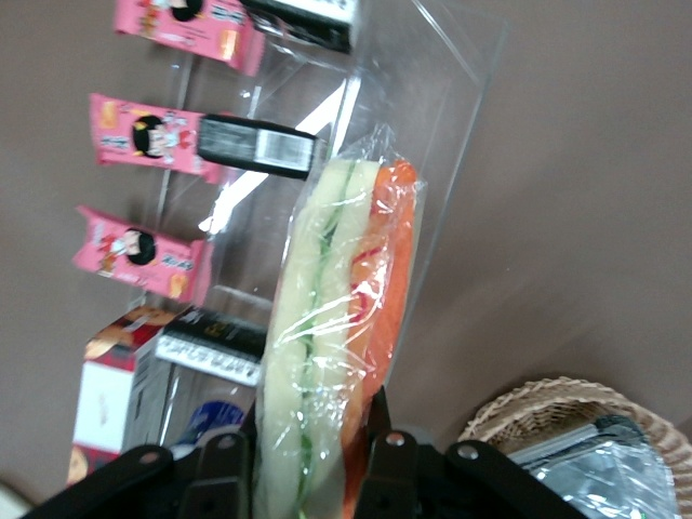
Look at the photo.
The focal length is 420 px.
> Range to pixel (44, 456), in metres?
0.480 m
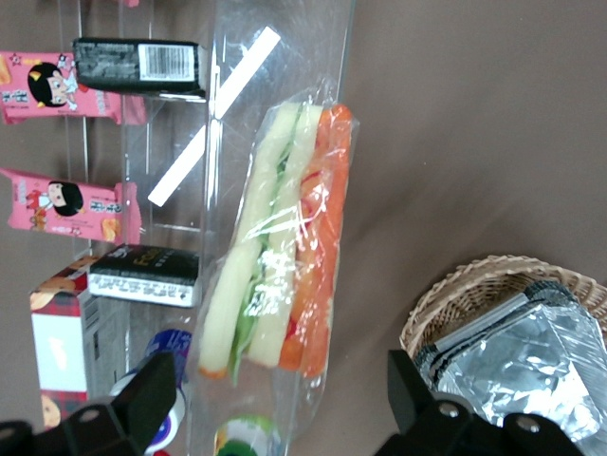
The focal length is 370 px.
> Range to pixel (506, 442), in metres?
0.088 m
